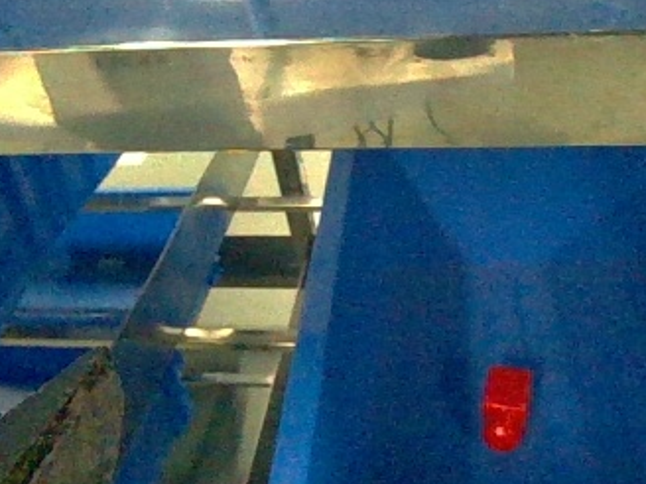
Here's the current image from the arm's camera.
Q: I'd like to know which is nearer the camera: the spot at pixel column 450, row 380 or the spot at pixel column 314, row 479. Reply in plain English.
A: Out of the spot at pixel column 450, row 380 and the spot at pixel column 314, row 479, closest to the camera is the spot at pixel column 314, row 479.
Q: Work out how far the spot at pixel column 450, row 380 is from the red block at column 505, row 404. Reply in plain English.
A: The segment joining the spot at pixel column 450, row 380 and the red block at column 505, row 404 has a length of 7.4cm.
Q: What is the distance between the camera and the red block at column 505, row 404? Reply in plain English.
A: The depth at the red block at column 505, row 404 is 56.2cm.
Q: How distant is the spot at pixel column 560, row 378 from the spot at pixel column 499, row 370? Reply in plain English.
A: The Euclidean distance from the spot at pixel column 499, row 370 to the spot at pixel column 560, row 378 measures 6.3cm.
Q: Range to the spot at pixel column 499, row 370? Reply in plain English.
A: The estimated depth of the spot at pixel column 499, row 370 from the camera is 58.9cm.
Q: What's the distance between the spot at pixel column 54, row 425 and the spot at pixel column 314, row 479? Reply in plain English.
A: The segment joining the spot at pixel column 54, row 425 and the spot at pixel column 314, row 479 has a length of 31.3cm.
